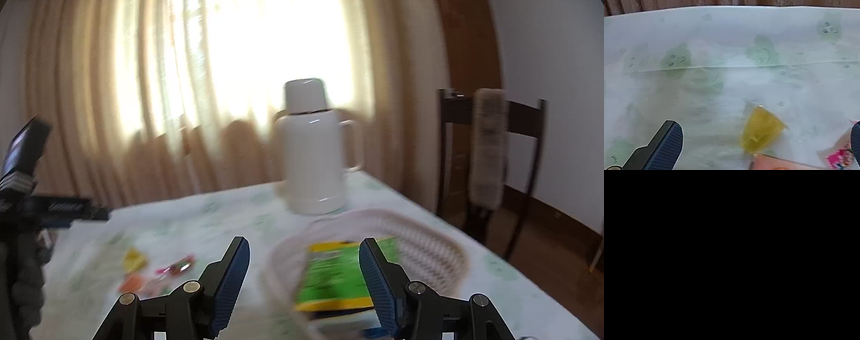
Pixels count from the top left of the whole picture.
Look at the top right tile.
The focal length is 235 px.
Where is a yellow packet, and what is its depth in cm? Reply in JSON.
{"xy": [761, 134], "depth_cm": 22.1}
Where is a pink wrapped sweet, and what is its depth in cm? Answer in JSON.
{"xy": [838, 158], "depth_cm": 21.3}
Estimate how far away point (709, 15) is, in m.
0.350
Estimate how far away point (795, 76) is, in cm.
30.5
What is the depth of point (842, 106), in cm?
27.3
